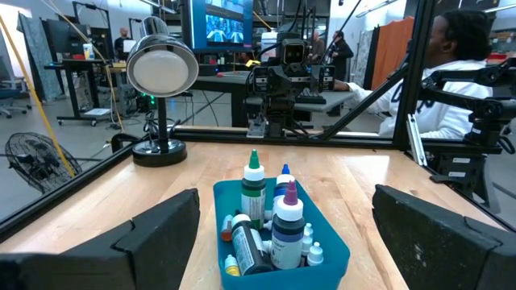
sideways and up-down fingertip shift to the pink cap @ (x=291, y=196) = Right by 2 centimeters, then down by 8 centimeters.
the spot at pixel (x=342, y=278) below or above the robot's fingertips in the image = Below.
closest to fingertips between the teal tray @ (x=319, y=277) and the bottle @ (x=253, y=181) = The teal tray.
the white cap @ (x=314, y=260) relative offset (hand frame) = Right by 5 centimeters, then down by 15 centimeters, then forward by 12 centimeters.
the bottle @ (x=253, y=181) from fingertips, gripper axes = Left by 2 centimeters, then down by 10 centimeters, then forward by 20 centimeters.
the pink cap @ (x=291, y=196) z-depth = 26 centimeters.
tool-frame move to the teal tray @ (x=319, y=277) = Right by 5 centimeters, then down by 15 centimeters, then forward by 10 centimeters.
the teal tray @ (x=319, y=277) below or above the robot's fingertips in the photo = Below.
